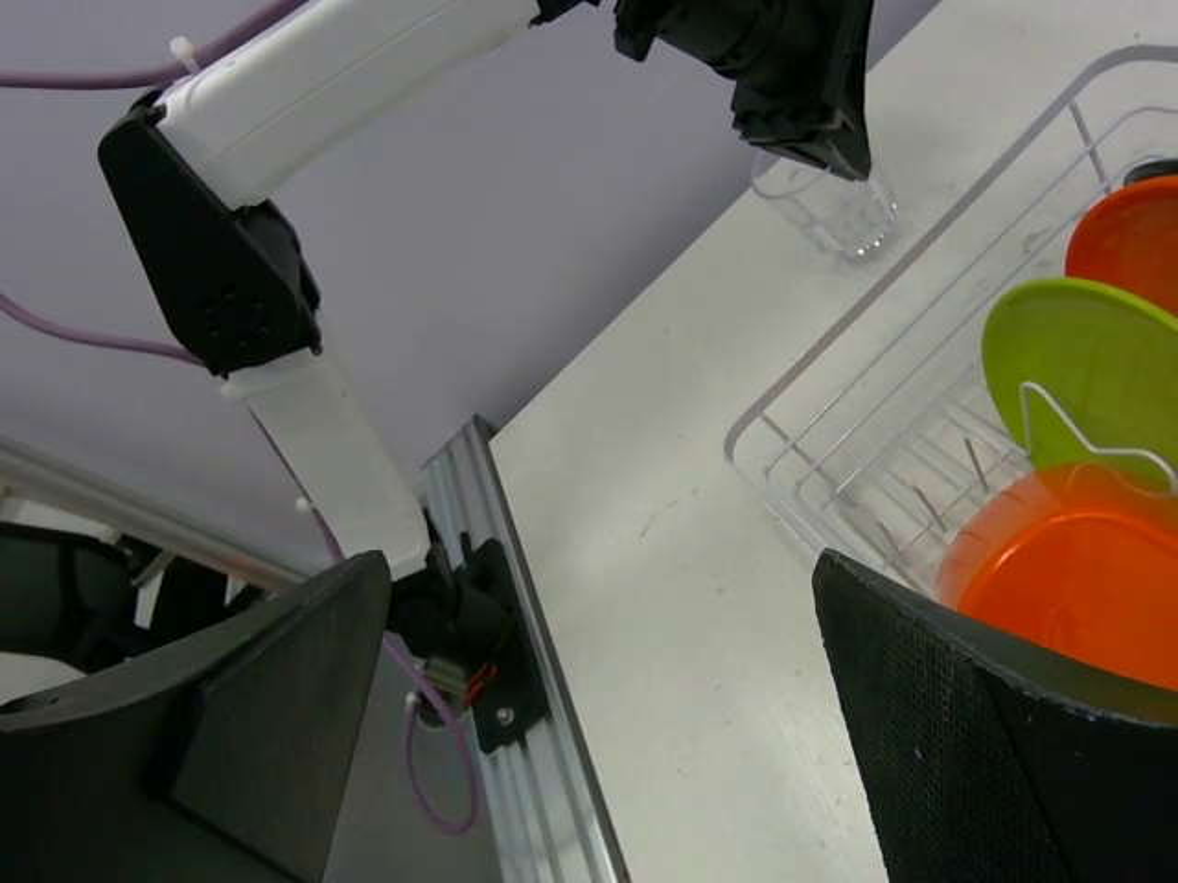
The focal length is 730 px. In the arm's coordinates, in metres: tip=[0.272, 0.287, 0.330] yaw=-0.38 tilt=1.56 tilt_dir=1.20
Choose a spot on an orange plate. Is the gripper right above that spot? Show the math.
Orange plate: at (1064, 561)
Where the gripper would land: (1016, 813)
Offset right in the image ≈ 0.069 m
Offset up in the image ≈ 0.051 m
Image right, in the arm's axes = (cos(yaw), sin(yaw)) = (cos(-0.38), sin(-0.38)) = (0.929, -0.371)
Image up, in the arm's axes = (-sin(yaw), cos(yaw)) = (0.371, 0.929)
Move = offset right × image right + offset up × image up = 0.069 × (0.929, -0.371) + 0.051 × (0.371, 0.929) = (0.083, 0.022) m
Target = tip + move = (0.272, 0.287) + (0.083, 0.022) = (0.355, 0.309) m
Length of the move = √(0.083² + 0.022²) = 0.086 m
Lined up (within 0.02 m)? 0.086 ≥ 0.02, so no
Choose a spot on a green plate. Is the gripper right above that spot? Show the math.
Green plate: at (1090, 341)
Where the gripper would land: (1016, 813)
Offset right in the image ≈ 0.113 m
Offset up in the image ≈ 0.157 m
Image right, in the arm's axes = (cos(yaw), sin(yaw)) = (cos(-0.38), sin(-0.38)) = (0.929, -0.371)
Image up, in the arm's axes = (-sin(yaw), cos(yaw)) = (0.371, 0.929)
Move = offset right × image right + offset up × image up = 0.113 × (0.929, -0.371) + 0.157 × (0.371, 0.929) = (0.163, 0.104) m
Target = tip + move = (0.272, 0.287) + (0.163, 0.104) = (0.435, 0.391) m
Length of the move = √(0.163² + 0.104²) = 0.193 m
Lined up (within 0.02 m)? 0.193 ≥ 0.02, so no
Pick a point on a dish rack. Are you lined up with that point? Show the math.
Dish rack: at (873, 451)
Where the gripper would land: (1016, 813)
Offset right in the image ≈ -0.017 m
Offset up in the image ≈ 0.228 m
Image right, in the arm's axes = (cos(yaw), sin(yaw)) = (cos(-0.38), sin(-0.38)) = (0.929, -0.371)
Image up, in the arm's axes = (-sin(yaw), cos(yaw)) = (0.371, 0.929)
Move = offset right × image right + offset up × image up = -0.017 × (0.929, -0.371) + 0.228 × (0.371, 0.929) = (0.069, 0.218) m
Target = tip + move = (0.272, 0.287) + (0.069, 0.218) = (0.341, 0.505) m
Length of the move = √(0.069² + 0.218²) = 0.229 m
Lined up (within 0.02 m)? 0.229 ≥ 0.02, so no
